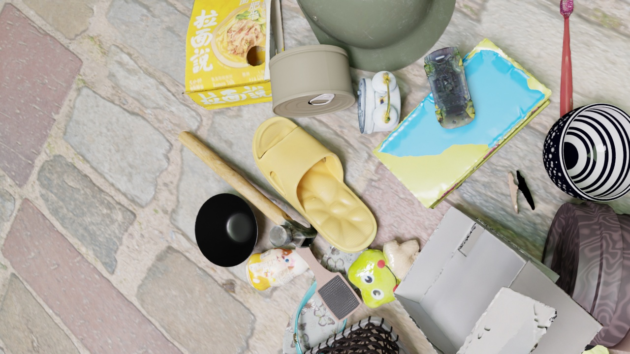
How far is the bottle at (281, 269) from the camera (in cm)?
74.1
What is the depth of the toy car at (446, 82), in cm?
58.9
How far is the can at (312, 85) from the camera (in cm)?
69.1
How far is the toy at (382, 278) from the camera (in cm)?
67.6
